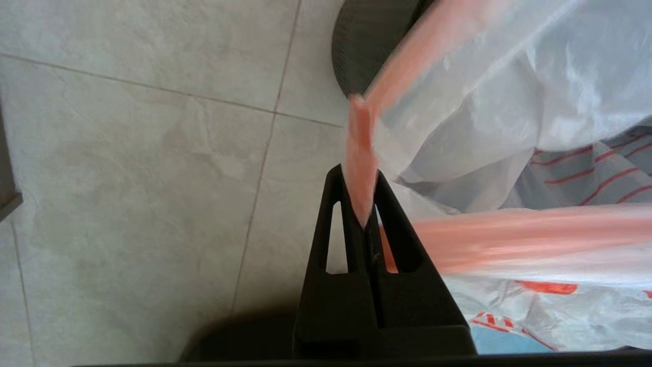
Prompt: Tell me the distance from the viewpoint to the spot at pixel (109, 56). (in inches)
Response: 14.9 inches.

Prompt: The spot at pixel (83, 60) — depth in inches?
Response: 14.8 inches.

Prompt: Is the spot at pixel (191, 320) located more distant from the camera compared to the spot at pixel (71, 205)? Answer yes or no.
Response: Yes.

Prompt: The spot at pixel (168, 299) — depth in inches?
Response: 22.1 inches.

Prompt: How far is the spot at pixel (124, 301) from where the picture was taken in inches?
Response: 21.3 inches.

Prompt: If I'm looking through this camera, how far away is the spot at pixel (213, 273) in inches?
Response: 21.9 inches.

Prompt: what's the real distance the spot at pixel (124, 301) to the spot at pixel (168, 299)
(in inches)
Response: 2.6 inches.

